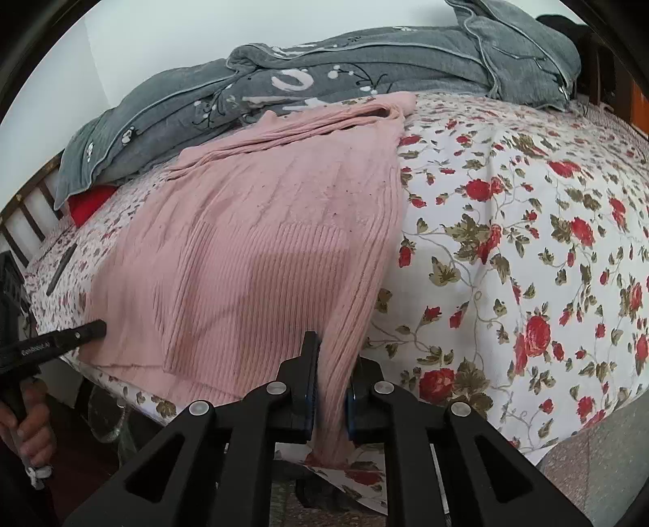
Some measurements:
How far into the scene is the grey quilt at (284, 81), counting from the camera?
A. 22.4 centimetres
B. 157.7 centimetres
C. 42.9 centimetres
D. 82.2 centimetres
C. 42.9 centimetres

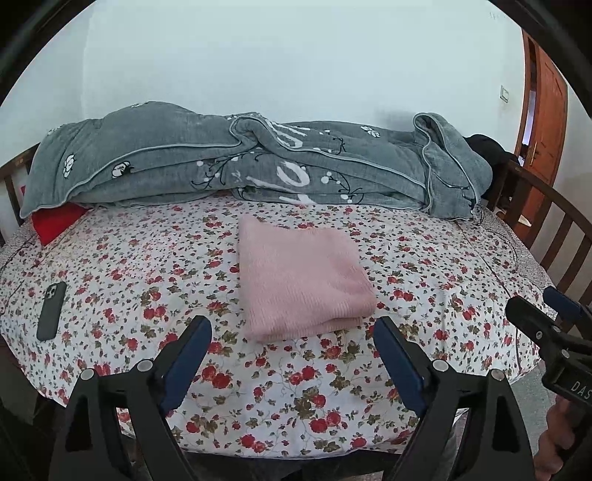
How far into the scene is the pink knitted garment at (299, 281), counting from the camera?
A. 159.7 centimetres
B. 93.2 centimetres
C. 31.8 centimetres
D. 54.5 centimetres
C. 31.8 centimetres

